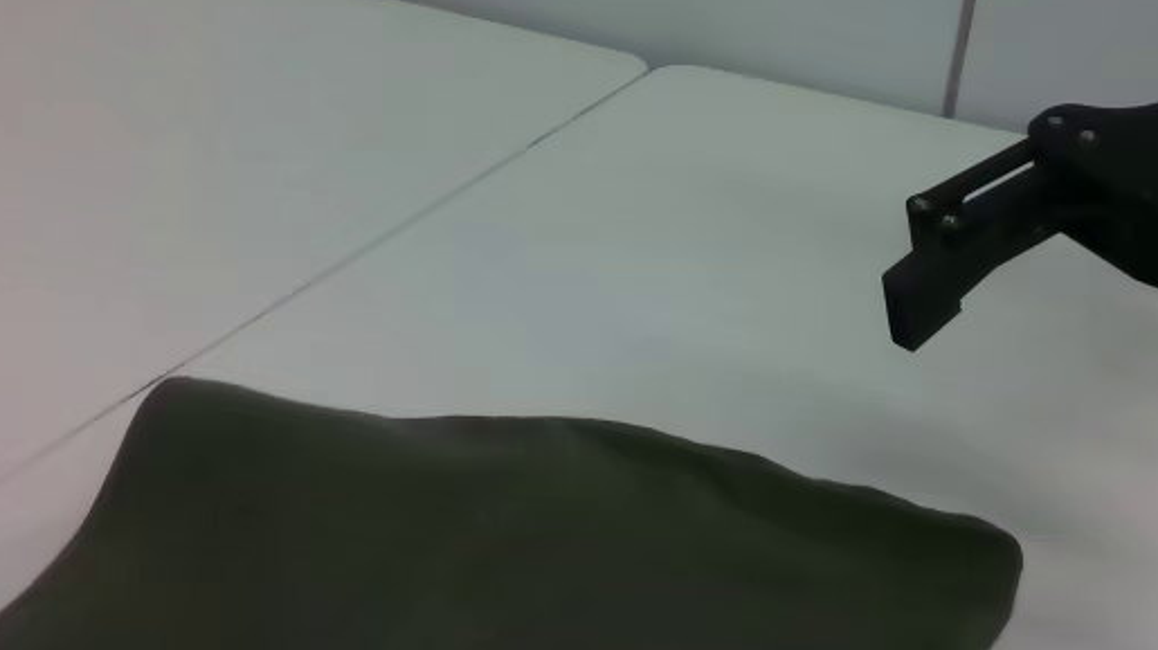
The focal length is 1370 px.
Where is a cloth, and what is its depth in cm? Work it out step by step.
Position in the image: (261, 525)
Edges: (88, 517), (950, 517)
Span in pixels = 950 - 88 = 862 px
Real span ≈ 24.8 cm
Depth = focal length · real span / span in pixels = 1370 · 24.8 / 862 = 39.4 cm
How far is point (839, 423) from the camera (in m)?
0.476
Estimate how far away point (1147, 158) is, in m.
0.328
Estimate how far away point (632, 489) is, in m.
0.421
